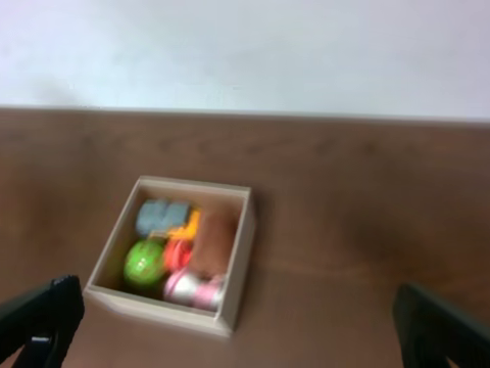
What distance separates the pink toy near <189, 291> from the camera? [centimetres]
47.6
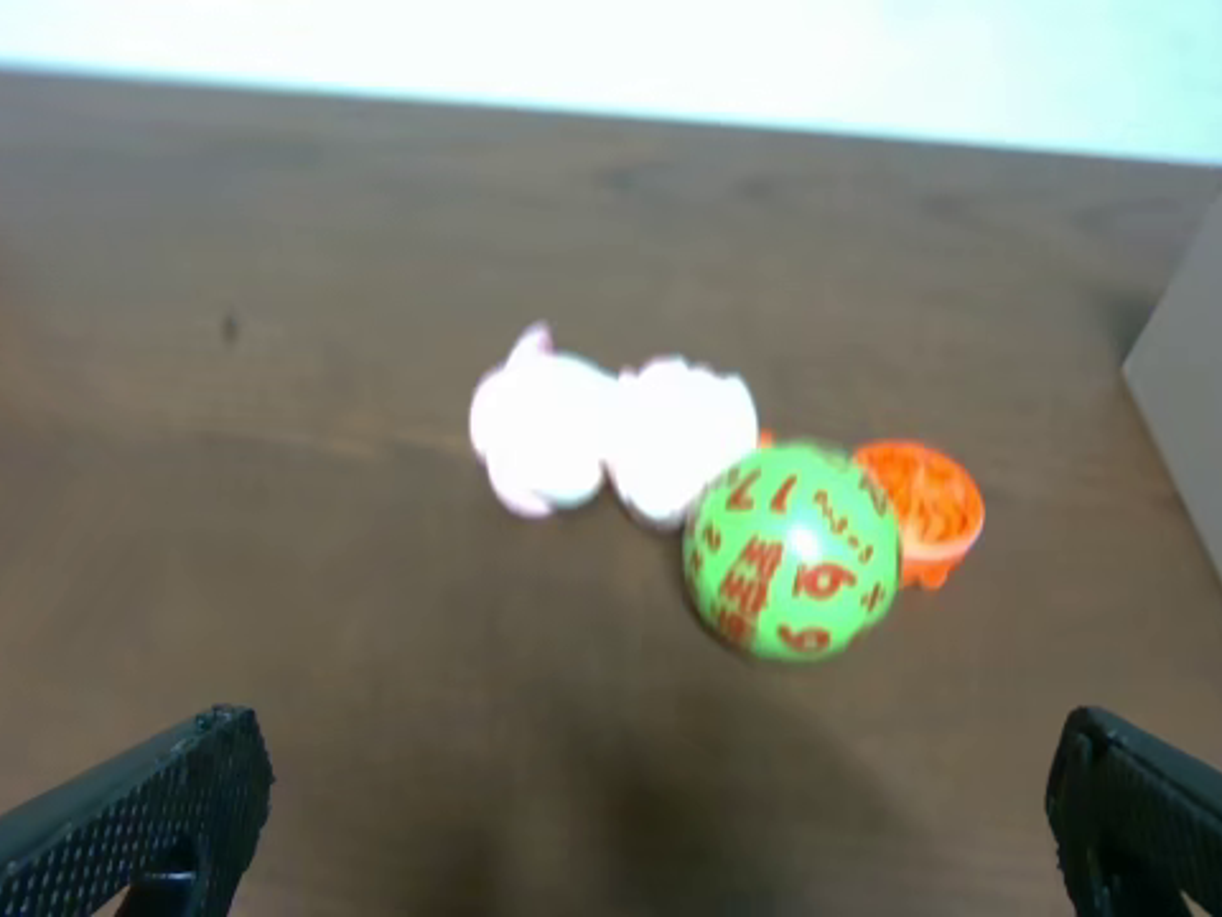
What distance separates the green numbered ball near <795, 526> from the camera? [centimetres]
22.6
